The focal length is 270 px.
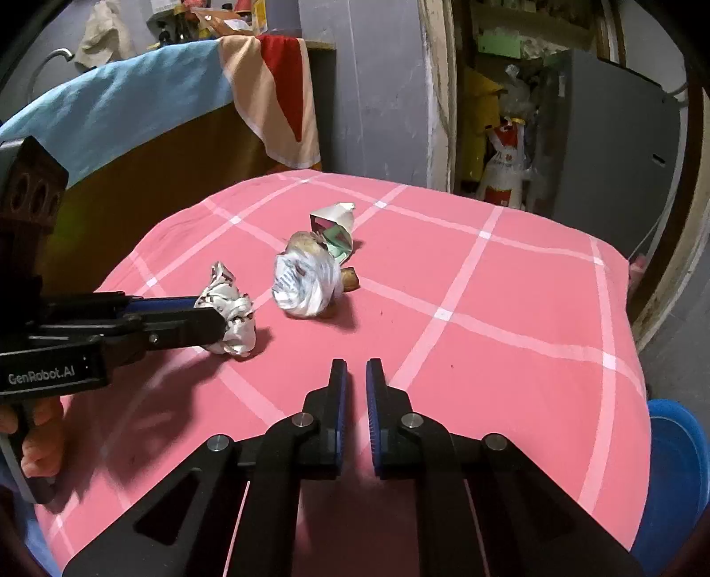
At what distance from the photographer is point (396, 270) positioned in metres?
0.189

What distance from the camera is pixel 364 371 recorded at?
0.423 feet

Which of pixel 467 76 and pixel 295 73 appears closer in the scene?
pixel 295 73

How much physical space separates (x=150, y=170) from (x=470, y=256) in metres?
0.366

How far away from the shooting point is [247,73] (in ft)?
0.957

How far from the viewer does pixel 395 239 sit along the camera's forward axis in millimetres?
217

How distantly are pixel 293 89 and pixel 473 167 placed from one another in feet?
4.006

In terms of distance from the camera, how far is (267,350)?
5.59 inches

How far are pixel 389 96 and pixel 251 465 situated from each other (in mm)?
638

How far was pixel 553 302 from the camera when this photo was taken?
0.138 meters

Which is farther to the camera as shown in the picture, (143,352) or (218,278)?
(218,278)

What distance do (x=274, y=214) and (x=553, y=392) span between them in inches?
10.35

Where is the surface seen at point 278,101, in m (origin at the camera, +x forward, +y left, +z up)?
(0.368, 0.125, 0.331)

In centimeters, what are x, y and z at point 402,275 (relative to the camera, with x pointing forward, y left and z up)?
(18.3, -3.4, 1.4)

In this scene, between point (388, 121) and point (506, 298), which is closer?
point (506, 298)

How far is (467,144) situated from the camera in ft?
3.924

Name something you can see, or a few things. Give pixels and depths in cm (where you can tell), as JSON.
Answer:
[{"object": "small brown scrap", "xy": [351, 278], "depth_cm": 17.3}, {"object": "blue bin", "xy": [679, 466]}, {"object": "towel", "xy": [275, 93], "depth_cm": 35.3}]

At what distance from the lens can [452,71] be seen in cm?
39.2
